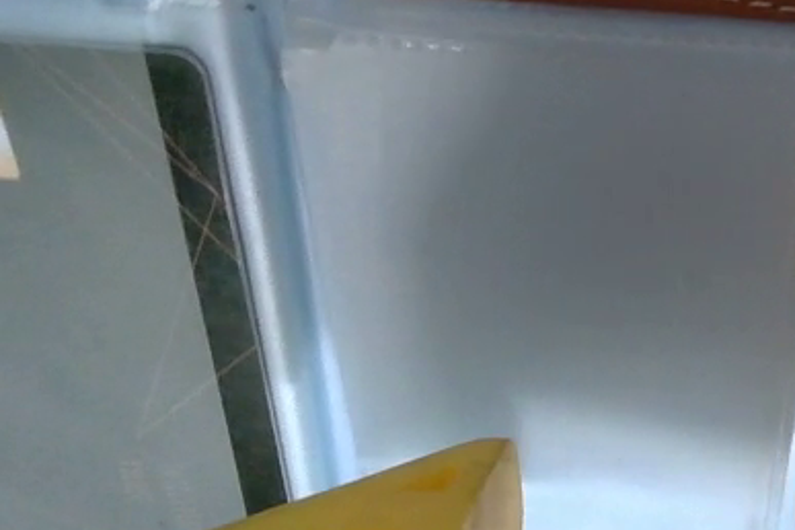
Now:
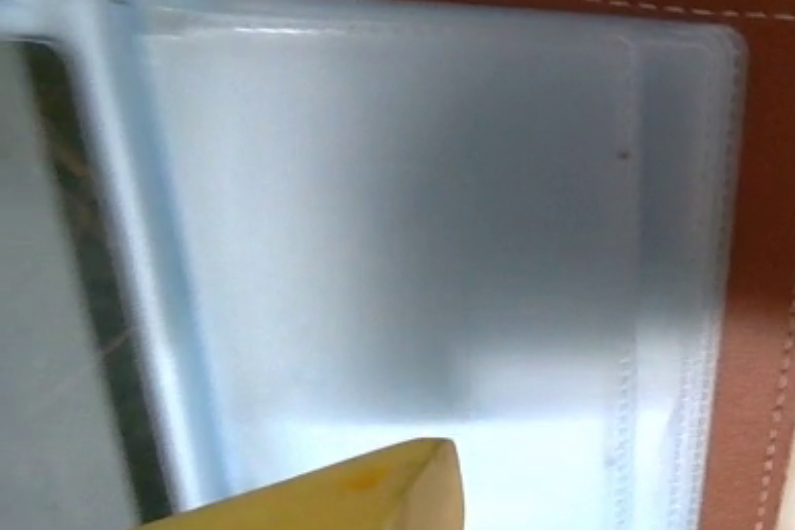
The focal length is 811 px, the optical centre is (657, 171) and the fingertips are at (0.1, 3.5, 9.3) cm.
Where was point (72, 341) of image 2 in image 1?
[191, 359]
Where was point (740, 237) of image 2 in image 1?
out of view
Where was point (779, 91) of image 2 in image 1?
out of view
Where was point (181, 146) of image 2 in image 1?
[313, 164]
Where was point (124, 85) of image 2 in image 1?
[253, 97]
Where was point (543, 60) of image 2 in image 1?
[709, 68]
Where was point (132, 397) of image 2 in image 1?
[250, 415]
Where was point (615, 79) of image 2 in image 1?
[788, 96]
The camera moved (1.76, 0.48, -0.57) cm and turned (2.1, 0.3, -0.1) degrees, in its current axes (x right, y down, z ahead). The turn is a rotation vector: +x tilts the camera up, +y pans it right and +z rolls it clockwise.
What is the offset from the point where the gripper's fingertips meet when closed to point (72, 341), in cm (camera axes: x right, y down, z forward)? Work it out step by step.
In image 1: (191, 359)
Lens distortion: small
With the camera's turn undone = (191, 359) rotated by (-2.1, -0.3, 0.1) degrees = (181, 390)
Shift in x = 181 − 72 = 109 px
Pixels from centre = 181 − 657 = -476 px
Depth = (focal length × move right − pixels from centre × move ahead) ÷ shift = (811 × 1.76 − (-476) × (-0.57)) ÷ 109 = (1427.36 − 271.32) ÷ 109 = 1156.04 ÷ 109 = 10.6 cm
Right of the camera ≈ -7.8 cm
Down from the camera ≈ 2.3 cm
Offset = (right, down, depth) − fingertips = (-7.8, 2.3, 10.6) − (0.1, 3.5, 9.3) = (-7.9, -1.2, 1.3) cm
Between the fingers? no
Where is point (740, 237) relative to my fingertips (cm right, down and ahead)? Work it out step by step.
In image 1: out of view, so can't triangulate
Estimated depth ≈ 10.1 cm
Right of the camera = (x − centre x) × depth ÷ focal length = (740 − 657) × 10.1 ÷ 811 = 1.0 cm
Down from the camera = (y − centre y) × depth ÷ focal length = (237 − 171) × 10.1 ÷ 811 = 0.8 cm
Offset = (right, down, depth) − fingertips = (1.0, 0.8, 10.1) − (0.1, 3.5, 9.3) = (0.9, -2.7, 0.8) cm
Between the fingers? no
